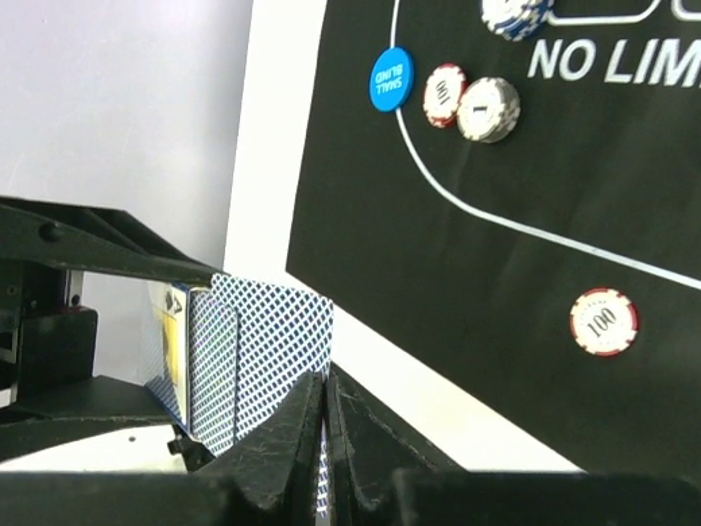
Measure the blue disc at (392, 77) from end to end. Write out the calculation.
Actual size ≈ 5.3 cm
Opposite edges: (392, 46), (392, 111)
Size in the image = 111 - 46 = 65 px
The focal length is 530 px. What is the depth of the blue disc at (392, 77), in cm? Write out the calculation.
Depth = focal length × actual size / size in the image = 530 × 5.3 / 65 = 43.2 cm
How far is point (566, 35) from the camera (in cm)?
32.0
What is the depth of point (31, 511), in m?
0.032
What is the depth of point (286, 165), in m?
0.597
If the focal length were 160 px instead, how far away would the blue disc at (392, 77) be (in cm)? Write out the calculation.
Depth = focal length × actual size / size in the image = 160 × 5.3 / 65 = 13.0 cm
